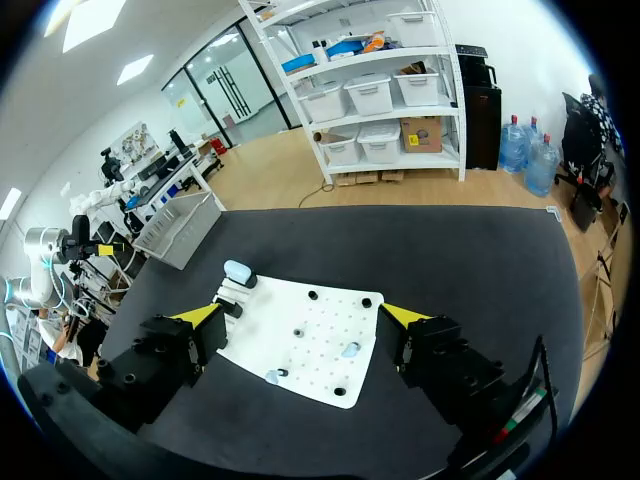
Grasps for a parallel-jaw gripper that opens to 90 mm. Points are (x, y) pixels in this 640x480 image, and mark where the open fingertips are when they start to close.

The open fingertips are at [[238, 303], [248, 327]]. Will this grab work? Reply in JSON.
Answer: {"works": true}

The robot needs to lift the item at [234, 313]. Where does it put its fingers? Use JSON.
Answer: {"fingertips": [[230, 318], [253, 315]]}

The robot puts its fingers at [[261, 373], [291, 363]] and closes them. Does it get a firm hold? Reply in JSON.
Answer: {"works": false, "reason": "blocked"}

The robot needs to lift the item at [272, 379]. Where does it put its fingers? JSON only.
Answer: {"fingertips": [[271, 363], [289, 394]]}

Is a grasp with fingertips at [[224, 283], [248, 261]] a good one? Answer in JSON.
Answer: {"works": true}

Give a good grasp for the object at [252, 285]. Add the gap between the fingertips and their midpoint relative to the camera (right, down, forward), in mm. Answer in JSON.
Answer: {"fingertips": [[237, 289], [250, 266]], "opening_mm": 49, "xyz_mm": [-110, 76, 348]}

